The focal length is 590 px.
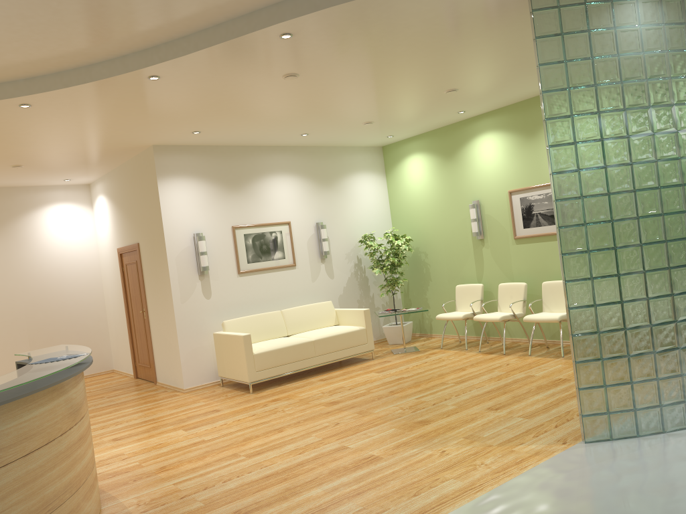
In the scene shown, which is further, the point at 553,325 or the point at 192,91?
the point at 553,325

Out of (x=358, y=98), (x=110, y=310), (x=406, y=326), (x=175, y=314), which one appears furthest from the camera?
(x=110, y=310)

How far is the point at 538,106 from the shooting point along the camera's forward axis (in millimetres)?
7914

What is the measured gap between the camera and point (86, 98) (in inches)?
219

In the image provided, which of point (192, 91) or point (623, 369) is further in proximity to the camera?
point (192, 91)

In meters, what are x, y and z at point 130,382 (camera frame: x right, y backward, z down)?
(-3.32, -9.28, 1.96)

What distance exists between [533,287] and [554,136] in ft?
14.1

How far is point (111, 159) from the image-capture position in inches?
337

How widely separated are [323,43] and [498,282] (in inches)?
198

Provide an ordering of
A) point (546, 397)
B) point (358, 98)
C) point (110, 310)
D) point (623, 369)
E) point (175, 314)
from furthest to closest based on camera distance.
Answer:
1. point (110, 310)
2. point (175, 314)
3. point (358, 98)
4. point (546, 397)
5. point (623, 369)

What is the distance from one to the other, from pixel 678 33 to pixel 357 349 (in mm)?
5511

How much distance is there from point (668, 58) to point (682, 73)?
16 centimetres

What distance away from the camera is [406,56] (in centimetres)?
553

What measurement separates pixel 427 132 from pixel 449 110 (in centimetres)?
139

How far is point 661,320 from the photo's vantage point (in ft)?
14.3

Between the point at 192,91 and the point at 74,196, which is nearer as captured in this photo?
the point at 192,91

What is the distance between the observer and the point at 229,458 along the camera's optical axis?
5057 millimetres

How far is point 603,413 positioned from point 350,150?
21.6ft

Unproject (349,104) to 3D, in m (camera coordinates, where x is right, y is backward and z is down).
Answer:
(0.08, -7.09, -1.82)

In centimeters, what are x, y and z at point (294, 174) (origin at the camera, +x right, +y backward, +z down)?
(-76, -927, -129)

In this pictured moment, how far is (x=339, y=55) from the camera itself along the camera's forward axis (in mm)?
5268

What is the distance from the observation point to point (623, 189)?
4343 mm

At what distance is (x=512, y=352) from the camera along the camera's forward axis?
311 inches
